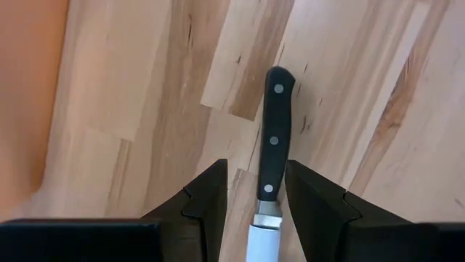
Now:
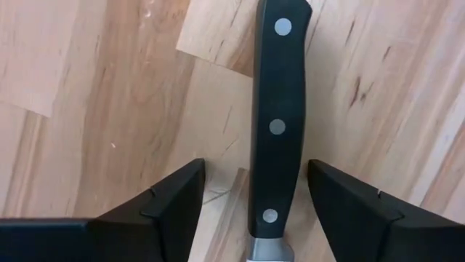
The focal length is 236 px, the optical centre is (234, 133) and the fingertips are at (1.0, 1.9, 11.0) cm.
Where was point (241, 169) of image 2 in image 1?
[238, 169]
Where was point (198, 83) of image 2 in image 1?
[213, 122]
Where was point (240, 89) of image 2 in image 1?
[237, 125]
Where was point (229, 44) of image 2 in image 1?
[230, 100]
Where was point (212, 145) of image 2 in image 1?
[221, 156]
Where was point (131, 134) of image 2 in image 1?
[176, 151]
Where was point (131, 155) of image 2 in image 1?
[176, 162]
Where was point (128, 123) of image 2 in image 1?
[175, 145]
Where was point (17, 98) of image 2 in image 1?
[117, 132]
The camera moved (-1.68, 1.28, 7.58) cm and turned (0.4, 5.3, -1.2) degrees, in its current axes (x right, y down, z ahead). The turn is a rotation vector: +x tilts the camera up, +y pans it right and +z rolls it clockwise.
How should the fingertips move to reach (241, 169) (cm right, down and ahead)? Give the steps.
Match in image 1: (238, 169)
Lens distortion: small
Corrected for the turn = (238, 169) rotated by (-0.4, -5.3, 1.2) degrees = (215, 171)
Shift in x = 215 - 241 = -26 px
Pixels from centre = 215 - 234 = -19 px
Depth = (focal length * move right - pixels from centre * move ahead) / shift = (236 * (-1.68) - (-19) * 7.58) / (-26) = (-396.48 - (-144.02)) / (-26) = -252.46 / (-26) = 9.7 cm
Right of the camera = (x - centre x) * depth / focal length = (241 - 234) * 9.7 / 236 = 0.3 cm
Down from the camera = (y - centre y) * depth / focal length = (169 - 133) * 9.7 / 236 = 1.5 cm
From the fingertips = (right, down, depth) - fingertips = (0.3, 1.5, 9.7) - (1.0, 1.9, 11.0) = (-0.7, -0.4, -1.3) cm
If I closed now, would that point be between the fingertips? yes
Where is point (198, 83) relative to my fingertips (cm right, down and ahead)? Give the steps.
Match in image 1: (213, 122)
Lens distortion: small
Corrected for the turn = (213, 122) rotated by (-0.4, -5.3, 1.2) degrees = (191, 123)
Shift in y = 123 - 83 = 40 px
Pixels from centre = 123 - 133 = -10 px
Depth = (focal length * move down - pixels from centre * move ahead) / shift = (236 * 1.28 - (-10) * 7.58) / 40 = (302.08 - (-75.8)) / 40 = 377.88 / 40 = 9.4 cm
Right of the camera = (x - centre x) * depth / focal length = (198 - 234) * 9.4 / 236 = -1.4 cm
Down from the camera = (y - centre y) * depth / focal length = (83 - 133) * 9.4 / 236 = -2.0 cm
From the fingertips = (right, down, depth) - fingertips = (-1.4, -2.0, 9.4) - (1.0, 1.9, 11.0) = (-2.4, -3.9, -1.6) cm
If I closed now, would that point be between the fingertips? no
